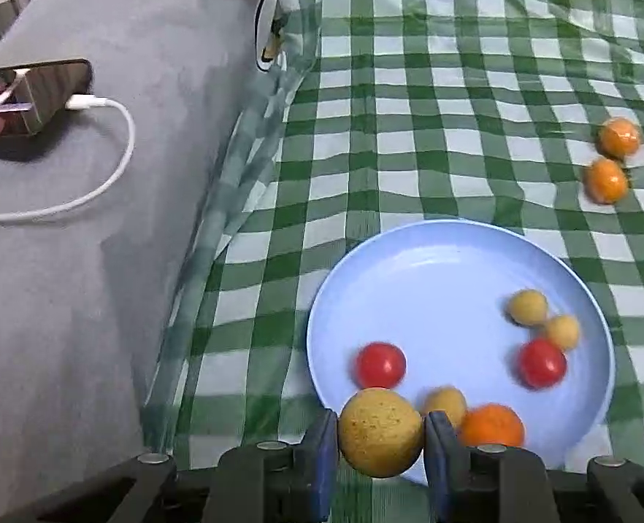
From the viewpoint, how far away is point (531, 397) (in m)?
0.32

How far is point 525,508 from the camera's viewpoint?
0.07 m

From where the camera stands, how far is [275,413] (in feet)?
1.05

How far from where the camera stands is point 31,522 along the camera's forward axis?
6.7cm

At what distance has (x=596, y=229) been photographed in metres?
0.41

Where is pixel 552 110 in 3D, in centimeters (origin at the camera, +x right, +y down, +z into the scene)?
(23.1, -15.8, 50.4)

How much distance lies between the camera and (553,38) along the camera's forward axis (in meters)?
0.55

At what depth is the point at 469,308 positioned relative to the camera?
0.36m

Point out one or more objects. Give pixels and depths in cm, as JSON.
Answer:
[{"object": "grey cushion", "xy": [34, 243], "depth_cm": 23.9}, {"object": "speckled yellow fruit", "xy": [381, 432], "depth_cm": 13.2}, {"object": "light blue plate", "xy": [443, 272], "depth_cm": 37.7}, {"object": "orange", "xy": [492, 427], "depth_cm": 28.1}]

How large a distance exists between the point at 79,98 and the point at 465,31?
0.46 meters

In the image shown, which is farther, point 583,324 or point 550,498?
point 583,324

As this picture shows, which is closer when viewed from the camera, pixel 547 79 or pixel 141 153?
pixel 141 153

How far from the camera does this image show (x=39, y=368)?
220 millimetres

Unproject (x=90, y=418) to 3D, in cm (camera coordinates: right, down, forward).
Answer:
(-11.5, 7.5, 24.3)

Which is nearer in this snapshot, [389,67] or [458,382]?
[458,382]

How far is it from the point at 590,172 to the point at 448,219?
0.521 feet

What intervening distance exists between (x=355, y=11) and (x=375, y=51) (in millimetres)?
58

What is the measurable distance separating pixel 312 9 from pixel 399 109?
14.8cm
